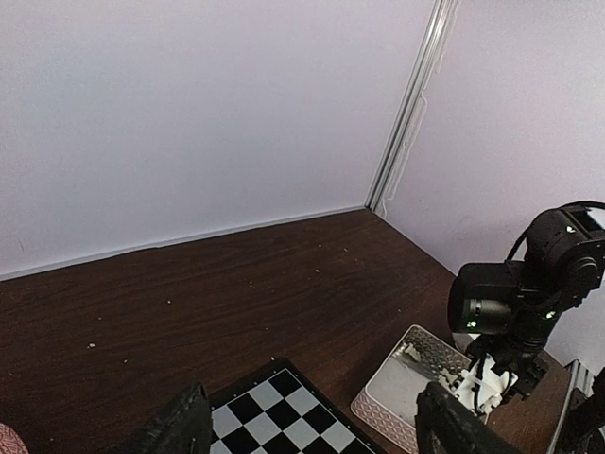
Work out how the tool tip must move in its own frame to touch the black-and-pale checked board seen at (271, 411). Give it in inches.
1.9 inches left, 9.3 inches down and 6.1 inches forward.

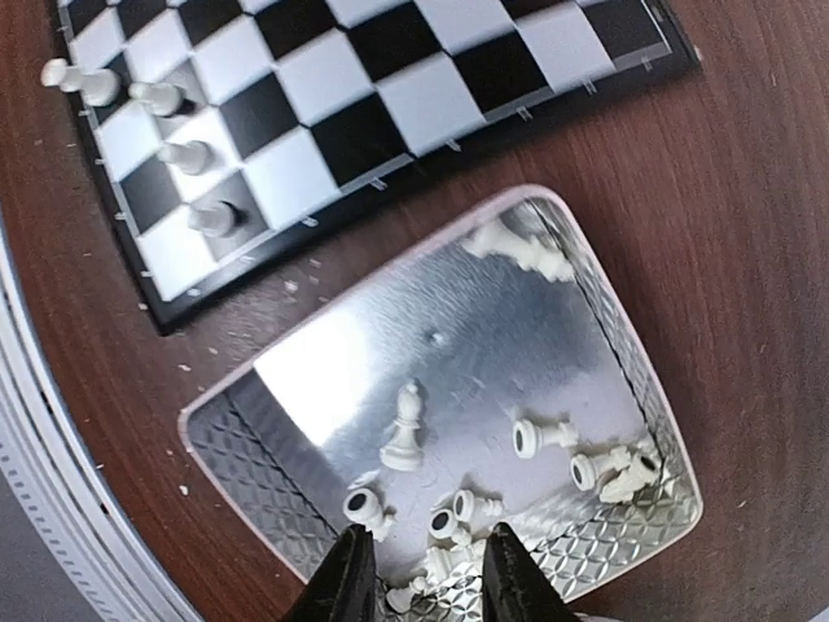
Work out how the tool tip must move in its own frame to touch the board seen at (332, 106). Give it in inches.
1.5 inches left, 3.8 inches up and 4.6 inches forward.

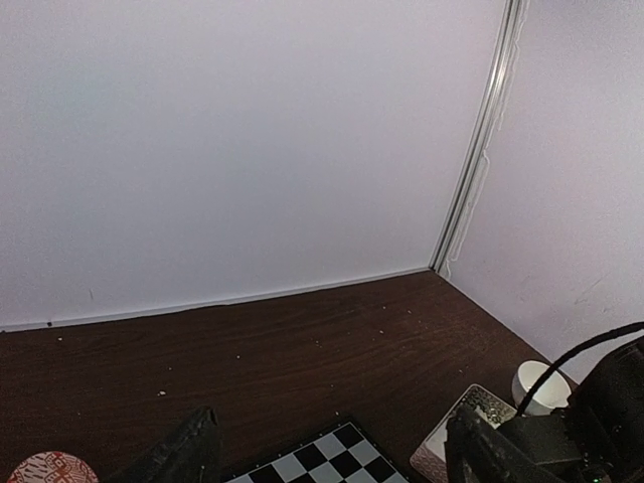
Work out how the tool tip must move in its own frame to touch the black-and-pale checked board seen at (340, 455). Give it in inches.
0.3 inches right, 11.8 inches down and 6.8 inches forward.

